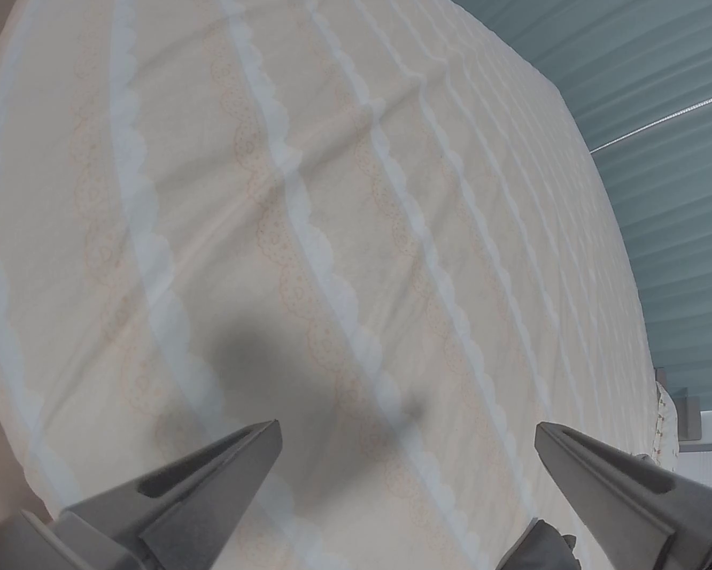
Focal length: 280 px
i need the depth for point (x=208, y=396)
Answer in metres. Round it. 0.10
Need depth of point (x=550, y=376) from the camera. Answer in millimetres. 234
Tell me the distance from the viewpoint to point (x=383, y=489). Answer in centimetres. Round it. 13
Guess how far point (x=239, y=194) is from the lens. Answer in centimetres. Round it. 13
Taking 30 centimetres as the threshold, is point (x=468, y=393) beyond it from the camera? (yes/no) no
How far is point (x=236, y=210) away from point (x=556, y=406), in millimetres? 331
